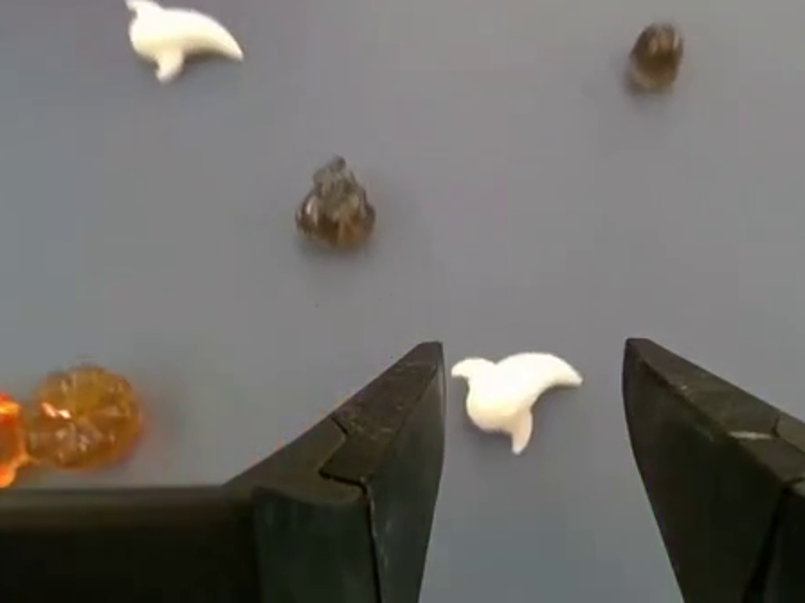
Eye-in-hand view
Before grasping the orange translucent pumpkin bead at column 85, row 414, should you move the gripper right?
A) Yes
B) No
B)
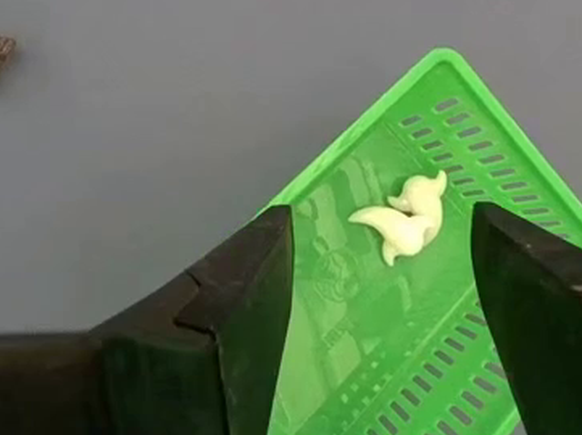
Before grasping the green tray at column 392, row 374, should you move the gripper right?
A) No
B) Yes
B)
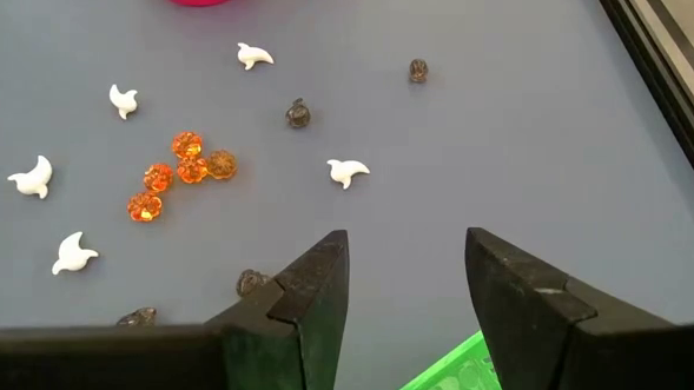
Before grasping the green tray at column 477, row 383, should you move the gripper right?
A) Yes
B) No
A)
